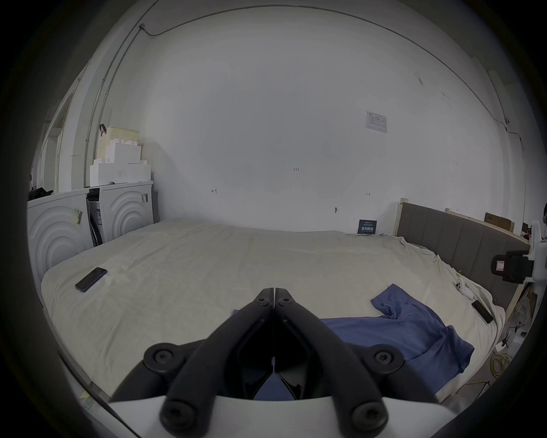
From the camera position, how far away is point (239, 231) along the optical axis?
3.509 ft

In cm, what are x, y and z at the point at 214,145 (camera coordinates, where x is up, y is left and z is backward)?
(59.8, 47.9, -116.3)

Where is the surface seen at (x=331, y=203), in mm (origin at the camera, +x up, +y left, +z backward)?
(126, -449, -1205)

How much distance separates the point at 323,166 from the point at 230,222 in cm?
86.4

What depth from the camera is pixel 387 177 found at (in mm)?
1120

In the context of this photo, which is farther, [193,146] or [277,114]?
[193,146]

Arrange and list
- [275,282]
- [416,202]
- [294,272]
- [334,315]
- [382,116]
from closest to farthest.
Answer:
[334,315] < [275,282] < [294,272] < [382,116] < [416,202]

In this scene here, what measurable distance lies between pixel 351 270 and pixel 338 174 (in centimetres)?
79.4

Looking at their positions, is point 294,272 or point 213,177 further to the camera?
point 213,177

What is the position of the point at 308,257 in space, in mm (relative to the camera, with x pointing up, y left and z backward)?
(-182, -165, -746)

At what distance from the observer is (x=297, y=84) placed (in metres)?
1.003

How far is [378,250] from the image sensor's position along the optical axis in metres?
0.810

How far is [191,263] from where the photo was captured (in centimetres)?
59.6

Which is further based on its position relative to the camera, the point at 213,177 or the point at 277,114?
the point at 213,177

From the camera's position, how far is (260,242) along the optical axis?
0.910m

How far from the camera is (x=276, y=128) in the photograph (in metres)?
1.109

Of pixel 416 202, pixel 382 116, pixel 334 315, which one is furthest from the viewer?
pixel 416 202

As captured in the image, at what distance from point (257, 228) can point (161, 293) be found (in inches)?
36.50

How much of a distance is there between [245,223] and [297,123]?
0.892 m

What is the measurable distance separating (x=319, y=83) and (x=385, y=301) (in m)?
1.505

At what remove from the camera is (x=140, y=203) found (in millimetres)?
1016

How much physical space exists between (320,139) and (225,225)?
98.3 centimetres

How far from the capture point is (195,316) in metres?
0.344
